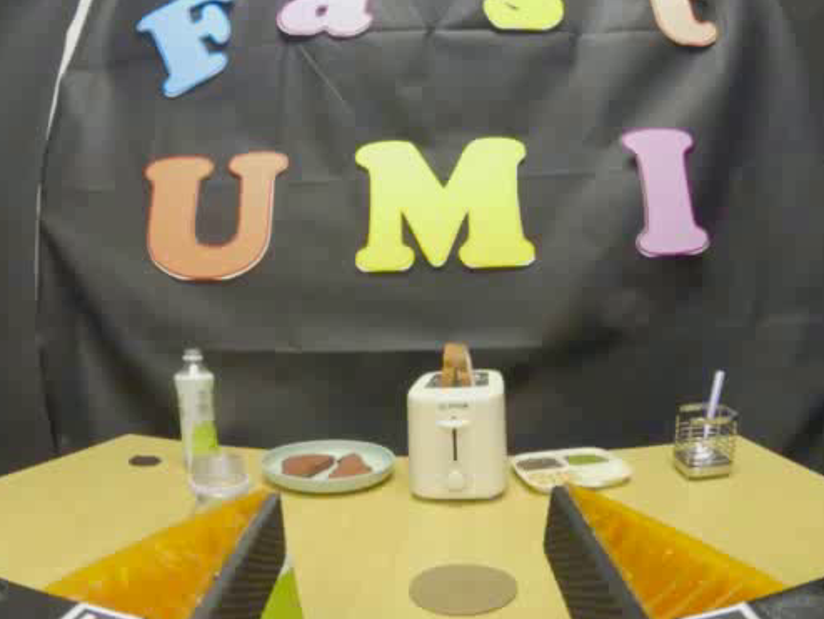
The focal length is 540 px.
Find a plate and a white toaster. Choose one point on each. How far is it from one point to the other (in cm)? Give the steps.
Plate: pixel (329, 462), depth ~ 76.6 cm
White toaster: pixel (454, 436), depth ~ 62.7 cm
Difference across the image ~ 20.6 cm
Depth difference = 76.6 - 62.7 = 13.9 cm
Straight-line distance = sqrt(difference across the image**2 + depth difference**2) = sqrt(20.6**2 + 13.9**2) = 24.9 cm
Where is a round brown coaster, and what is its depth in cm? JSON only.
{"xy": [461, 588], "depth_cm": 39.9}
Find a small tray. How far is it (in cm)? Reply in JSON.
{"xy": [569, 469], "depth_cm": 68.0}
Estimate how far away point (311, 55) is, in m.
1.073
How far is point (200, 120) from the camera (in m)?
1.066
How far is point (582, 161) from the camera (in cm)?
99.9
